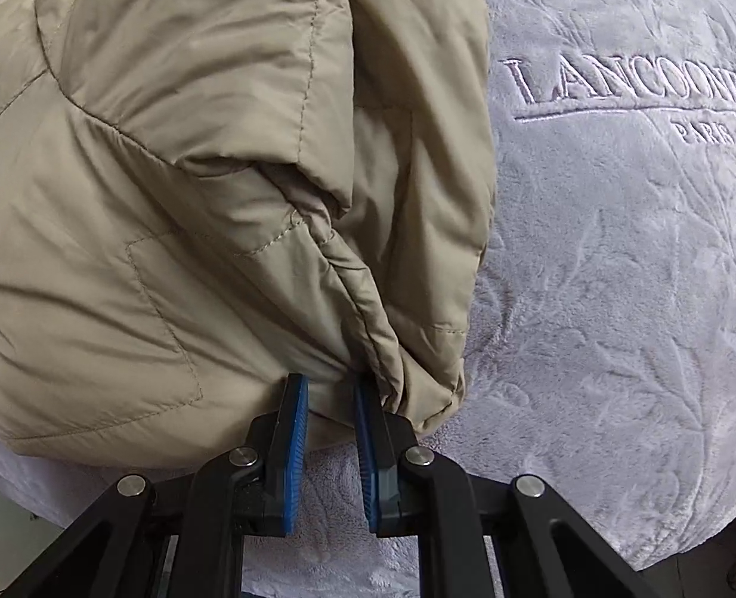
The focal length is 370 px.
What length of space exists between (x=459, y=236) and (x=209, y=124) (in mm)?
72

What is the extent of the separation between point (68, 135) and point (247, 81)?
2.50 inches

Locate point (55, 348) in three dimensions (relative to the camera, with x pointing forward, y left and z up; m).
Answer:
(0.083, 0.096, -0.017)

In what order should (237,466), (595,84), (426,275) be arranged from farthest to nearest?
(595,84), (426,275), (237,466)

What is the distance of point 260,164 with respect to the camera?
0.08 metres

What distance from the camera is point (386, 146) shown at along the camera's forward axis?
9.6cm

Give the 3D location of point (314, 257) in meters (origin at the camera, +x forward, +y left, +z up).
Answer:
(0.086, 0.013, 0.010)

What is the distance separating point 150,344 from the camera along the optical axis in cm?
9.3

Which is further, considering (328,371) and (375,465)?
(328,371)

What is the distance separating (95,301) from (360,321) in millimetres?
78

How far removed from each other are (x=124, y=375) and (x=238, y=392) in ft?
0.12

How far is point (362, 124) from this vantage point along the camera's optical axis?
0.10 metres

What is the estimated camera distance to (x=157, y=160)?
73mm

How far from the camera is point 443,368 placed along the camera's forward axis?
0.11m

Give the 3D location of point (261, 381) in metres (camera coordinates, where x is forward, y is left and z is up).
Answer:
(0.104, 0.031, -0.025)

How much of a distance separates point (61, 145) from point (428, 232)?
0.375ft

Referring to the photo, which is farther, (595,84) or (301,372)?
(595,84)

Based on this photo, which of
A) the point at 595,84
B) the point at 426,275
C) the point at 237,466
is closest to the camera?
the point at 237,466

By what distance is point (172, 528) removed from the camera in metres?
0.06

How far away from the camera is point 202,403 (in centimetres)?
9.8

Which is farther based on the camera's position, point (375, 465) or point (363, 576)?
point (363, 576)

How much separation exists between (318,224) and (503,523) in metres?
0.08

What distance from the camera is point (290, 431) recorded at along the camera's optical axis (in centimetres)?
8.3
